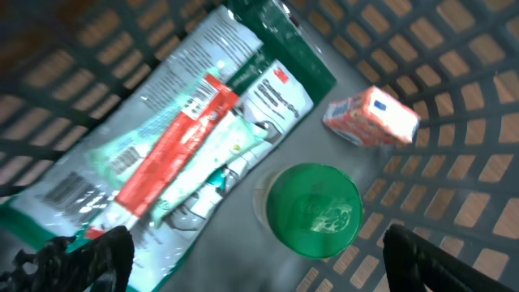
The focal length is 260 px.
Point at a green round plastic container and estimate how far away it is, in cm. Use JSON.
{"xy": [314, 202], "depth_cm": 16.0}
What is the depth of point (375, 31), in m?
0.228
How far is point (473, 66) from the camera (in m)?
0.194
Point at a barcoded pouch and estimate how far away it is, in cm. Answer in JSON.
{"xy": [213, 100], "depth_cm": 21.6}
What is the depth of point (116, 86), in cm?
20.6
